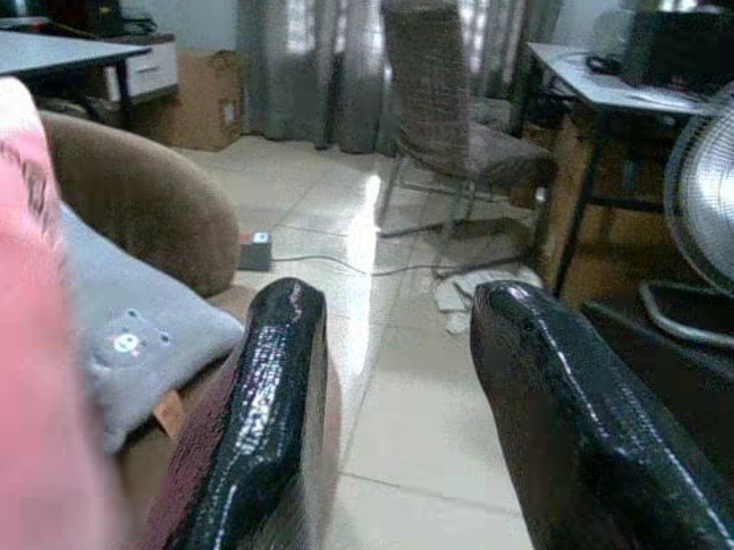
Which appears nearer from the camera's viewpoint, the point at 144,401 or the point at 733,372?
the point at 144,401

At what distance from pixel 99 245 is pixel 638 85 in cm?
120.8

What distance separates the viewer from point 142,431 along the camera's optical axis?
0.61 m

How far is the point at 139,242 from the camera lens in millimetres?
868

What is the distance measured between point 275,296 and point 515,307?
0.04 metres

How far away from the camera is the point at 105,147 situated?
839mm

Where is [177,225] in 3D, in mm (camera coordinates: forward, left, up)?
(872, 309, 81)

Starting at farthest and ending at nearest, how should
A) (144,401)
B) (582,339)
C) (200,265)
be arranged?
(200,265) → (144,401) → (582,339)

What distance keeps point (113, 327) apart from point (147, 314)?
0.137 feet

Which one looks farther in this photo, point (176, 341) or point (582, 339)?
point (176, 341)

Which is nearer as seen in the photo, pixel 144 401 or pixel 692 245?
pixel 144 401

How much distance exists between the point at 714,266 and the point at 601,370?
3.590 ft

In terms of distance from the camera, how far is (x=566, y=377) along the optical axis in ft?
0.22

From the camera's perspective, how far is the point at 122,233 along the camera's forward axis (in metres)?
0.86

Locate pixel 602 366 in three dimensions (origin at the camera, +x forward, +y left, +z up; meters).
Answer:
(0.068, -0.029, -0.011)

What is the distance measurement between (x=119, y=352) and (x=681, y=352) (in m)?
0.92

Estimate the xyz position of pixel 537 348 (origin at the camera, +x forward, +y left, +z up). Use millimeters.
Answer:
(73, -23, -10)

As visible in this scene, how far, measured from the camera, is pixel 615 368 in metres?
0.07

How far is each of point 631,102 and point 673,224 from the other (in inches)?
10.98

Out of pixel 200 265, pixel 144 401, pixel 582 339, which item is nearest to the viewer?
pixel 582 339

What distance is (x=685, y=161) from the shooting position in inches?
38.82

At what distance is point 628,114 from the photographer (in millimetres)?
1157

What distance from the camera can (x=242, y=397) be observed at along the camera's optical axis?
0.209 feet
